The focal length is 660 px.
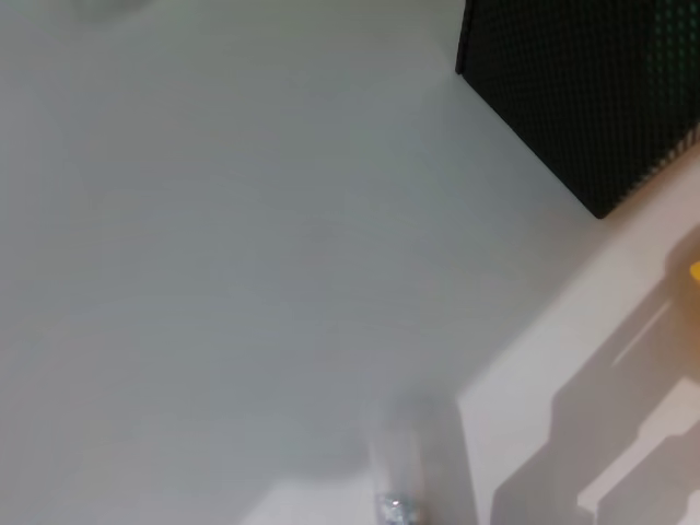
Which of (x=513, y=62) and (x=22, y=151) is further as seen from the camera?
(x=22, y=151)

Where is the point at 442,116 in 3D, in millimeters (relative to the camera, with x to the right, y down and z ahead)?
(29, -50, 225)

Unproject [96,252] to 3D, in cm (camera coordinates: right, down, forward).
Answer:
(-8.5, -0.4, 21.9)

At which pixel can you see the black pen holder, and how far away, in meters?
(591, 89), 0.169 meters

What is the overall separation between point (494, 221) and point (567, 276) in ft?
0.093

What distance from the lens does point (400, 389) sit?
0.204m

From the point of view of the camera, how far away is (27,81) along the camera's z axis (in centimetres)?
23.5

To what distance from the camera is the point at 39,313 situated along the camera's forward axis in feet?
0.705

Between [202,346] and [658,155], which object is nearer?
[658,155]

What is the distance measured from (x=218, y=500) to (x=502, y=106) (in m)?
0.151

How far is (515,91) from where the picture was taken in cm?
20.2

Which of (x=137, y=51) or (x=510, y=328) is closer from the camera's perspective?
(x=510, y=328)

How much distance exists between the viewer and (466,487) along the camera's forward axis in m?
0.196

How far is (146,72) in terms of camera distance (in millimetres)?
234

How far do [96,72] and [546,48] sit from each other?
154mm

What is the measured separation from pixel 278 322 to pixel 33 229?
0.290ft

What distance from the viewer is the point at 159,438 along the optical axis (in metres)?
0.203

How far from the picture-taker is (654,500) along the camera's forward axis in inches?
7.58
